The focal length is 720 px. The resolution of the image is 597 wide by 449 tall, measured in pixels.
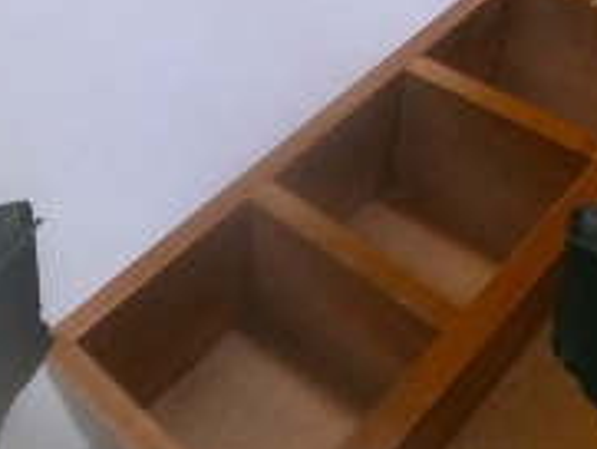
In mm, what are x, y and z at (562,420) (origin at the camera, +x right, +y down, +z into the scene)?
(67, 50, 191)

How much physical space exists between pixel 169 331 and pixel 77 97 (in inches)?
5.45

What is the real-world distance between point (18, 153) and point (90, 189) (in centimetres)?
3.7

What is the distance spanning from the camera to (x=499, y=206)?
212 mm

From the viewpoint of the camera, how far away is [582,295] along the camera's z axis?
89 millimetres

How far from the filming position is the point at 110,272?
0.22 metres

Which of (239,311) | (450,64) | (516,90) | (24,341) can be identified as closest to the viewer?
(24,341)

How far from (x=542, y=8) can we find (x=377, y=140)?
0.247 ft

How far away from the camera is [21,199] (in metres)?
0.24

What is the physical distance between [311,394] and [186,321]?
0.04 metres

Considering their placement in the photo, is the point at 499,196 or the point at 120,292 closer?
the point at 120,292

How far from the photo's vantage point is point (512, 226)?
0.21 m

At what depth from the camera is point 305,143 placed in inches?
7.31

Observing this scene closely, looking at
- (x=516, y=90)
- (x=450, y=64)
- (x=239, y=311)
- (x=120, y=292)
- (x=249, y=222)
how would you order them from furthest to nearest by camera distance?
(x=516, y=90) → (x=450, y=64) → (x=239, y=311) → (x=249, y=222) → (x=120, y=292)

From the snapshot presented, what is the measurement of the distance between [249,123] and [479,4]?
91 mm

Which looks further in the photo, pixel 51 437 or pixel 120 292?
pixel 51 437

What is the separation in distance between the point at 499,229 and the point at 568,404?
52 mm

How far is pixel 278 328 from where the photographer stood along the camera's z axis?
0.20 meters

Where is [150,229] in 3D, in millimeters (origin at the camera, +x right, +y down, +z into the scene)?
(-49, 2, 235)

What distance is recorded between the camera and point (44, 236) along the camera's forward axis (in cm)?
23.4

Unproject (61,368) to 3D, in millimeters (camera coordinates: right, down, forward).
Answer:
(-49, 30, 145)

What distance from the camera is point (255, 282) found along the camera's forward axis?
0.20 meters

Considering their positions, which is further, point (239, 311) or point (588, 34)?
point (588, 34)
